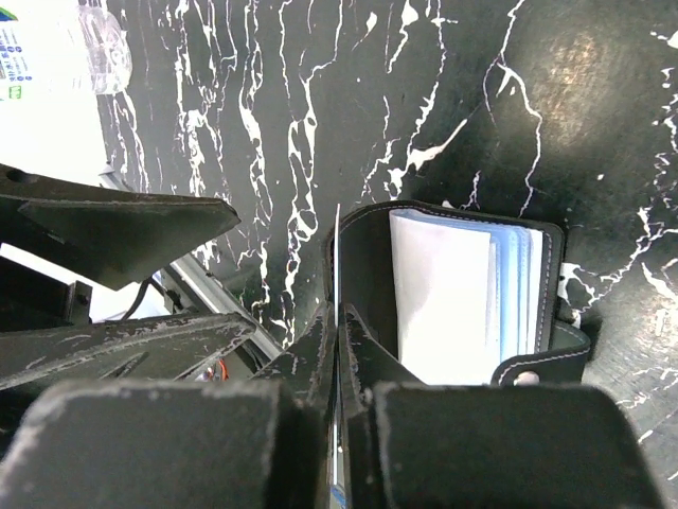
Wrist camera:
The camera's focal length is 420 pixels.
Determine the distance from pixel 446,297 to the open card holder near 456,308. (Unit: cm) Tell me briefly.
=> Best guess: 0.6cm.
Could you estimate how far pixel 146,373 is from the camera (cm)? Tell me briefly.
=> Looks like 14.1cm.
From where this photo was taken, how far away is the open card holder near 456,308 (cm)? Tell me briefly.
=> Roughly 19.0cm from the viewpoint.
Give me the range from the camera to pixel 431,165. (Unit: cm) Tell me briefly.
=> I'd estimate 18.9cm.
